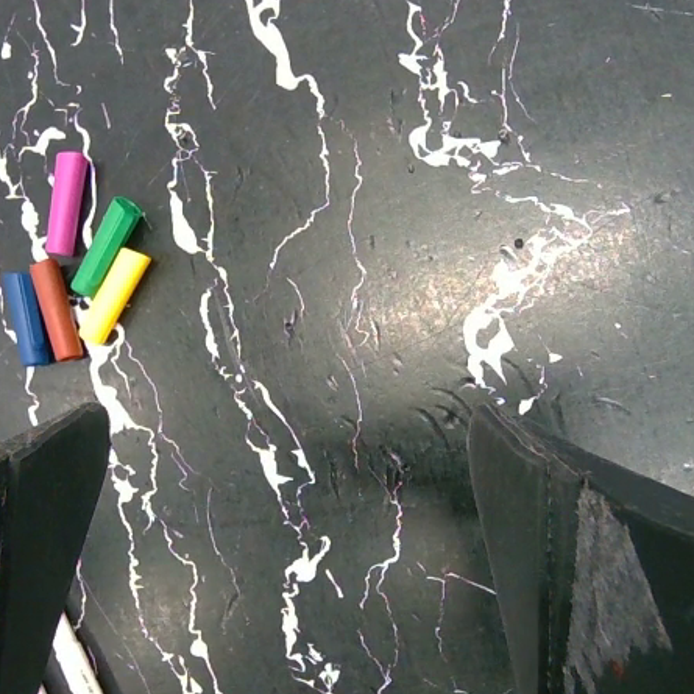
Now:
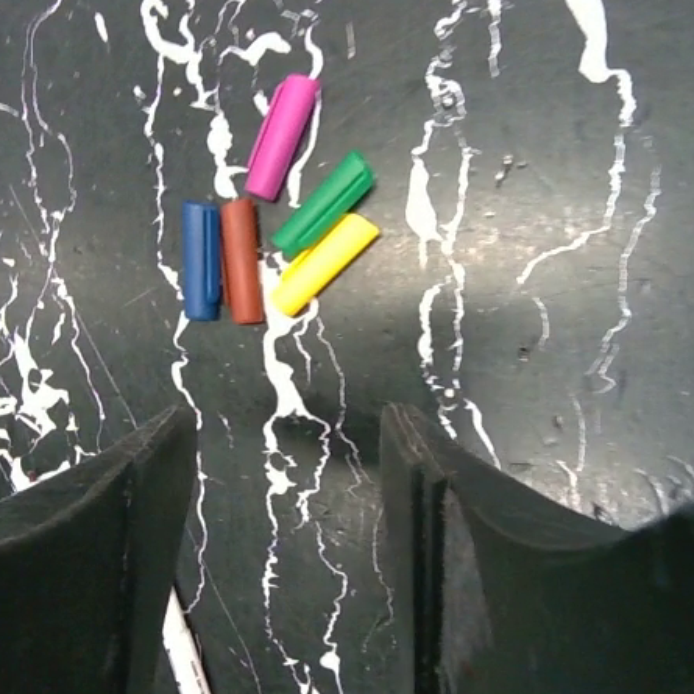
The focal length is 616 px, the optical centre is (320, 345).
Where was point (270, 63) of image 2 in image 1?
[54, 149]
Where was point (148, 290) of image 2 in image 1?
[1, 353]
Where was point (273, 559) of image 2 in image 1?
[134, 561]
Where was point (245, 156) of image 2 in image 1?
[47, 226]
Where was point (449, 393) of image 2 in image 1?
[239, 378]
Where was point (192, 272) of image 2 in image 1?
[20, 328]
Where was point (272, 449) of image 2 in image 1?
[114, 463]
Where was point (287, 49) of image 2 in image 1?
[63, 135]
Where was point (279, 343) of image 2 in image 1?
[102, 370]
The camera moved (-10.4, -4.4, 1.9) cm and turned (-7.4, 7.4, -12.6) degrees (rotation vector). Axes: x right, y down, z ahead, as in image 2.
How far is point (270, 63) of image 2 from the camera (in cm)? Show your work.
Match in image 1: (54, 149)
Lens distortion: small
Without the rotation = (54, 149) rotated by (7.4, -7.4, 12.6) degrees = (1, -30)
Parallax in x = 1 - 270 = -269 px
Pixels from centre = 1 - 320 = -319 px
Depth = (focal length * move right - pixels from centre * move ahead) / parallax = (616 * (-10.4) - (-319) * 1.9) / (-269) = (-6406.4 - (-606.1)) / (-269) = -5800.3 / (-269) = 21.6 cm
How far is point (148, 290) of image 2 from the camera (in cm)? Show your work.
Match in image 1: (1, 353)
Lens distortion: small
Without the rotation = (1, 353) rotated by (7.4, -7.4, 12.6) degrees = (-97, 185)
Parallax in x = -97 - 148 = -245 px
Pixels from centre = -97 - 320 = -417 px
Depth = (focal length * move right - pixels from centre * move ahead) / parallax = (616 * (-10.4) - (-417) * 1.9) / (-245) = (-6406.4 - (-792.3)) / (-245) = -5614.1 / (-245) = 22.9 cm
